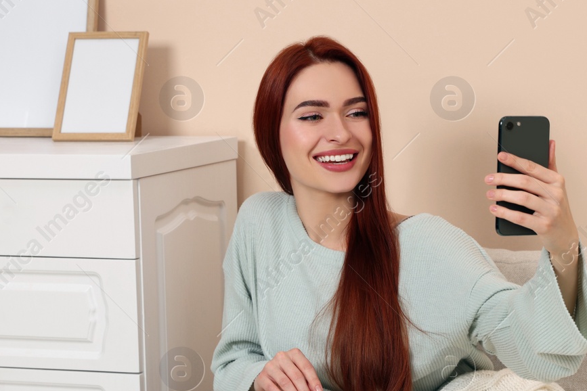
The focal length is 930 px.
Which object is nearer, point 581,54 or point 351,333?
point 351,333

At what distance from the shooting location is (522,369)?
1.27 metres

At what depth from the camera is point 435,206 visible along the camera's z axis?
1.93 m

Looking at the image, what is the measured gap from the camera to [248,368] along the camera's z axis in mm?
1434

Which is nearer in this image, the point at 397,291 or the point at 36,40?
the point at 397,291

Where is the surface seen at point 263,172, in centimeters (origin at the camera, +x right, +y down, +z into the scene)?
(-6, -5, 203)

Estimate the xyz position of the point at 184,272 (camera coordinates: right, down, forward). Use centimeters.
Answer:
(-21, 15, 176)

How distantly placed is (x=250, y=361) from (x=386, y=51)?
756mm

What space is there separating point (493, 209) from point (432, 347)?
322mm

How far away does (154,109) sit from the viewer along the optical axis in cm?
207

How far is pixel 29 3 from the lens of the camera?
2.06 m

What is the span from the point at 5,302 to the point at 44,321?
0.26 feet

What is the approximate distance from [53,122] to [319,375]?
920 mm

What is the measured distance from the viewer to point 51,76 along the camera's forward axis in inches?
80.0

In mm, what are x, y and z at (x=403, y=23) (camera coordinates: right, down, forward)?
(223, -349, 1898)

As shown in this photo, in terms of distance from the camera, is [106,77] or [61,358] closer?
[61,358]

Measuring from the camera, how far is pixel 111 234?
157 cm

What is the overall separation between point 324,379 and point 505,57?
789 mm

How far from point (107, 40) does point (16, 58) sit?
0.80ft

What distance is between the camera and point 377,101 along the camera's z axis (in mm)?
1712

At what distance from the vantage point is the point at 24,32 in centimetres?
206
